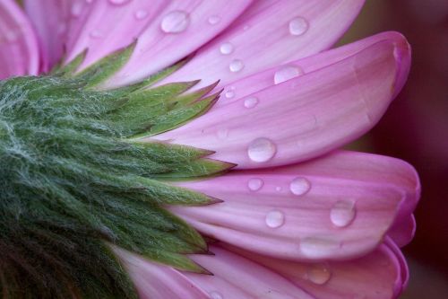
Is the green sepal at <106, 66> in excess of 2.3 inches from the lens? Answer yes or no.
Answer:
Yes.
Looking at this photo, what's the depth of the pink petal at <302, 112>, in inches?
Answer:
4
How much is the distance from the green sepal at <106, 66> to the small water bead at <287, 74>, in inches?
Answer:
1
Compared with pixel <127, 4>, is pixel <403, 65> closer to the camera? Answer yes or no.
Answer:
Yes.
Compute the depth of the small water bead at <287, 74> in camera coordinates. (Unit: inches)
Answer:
4
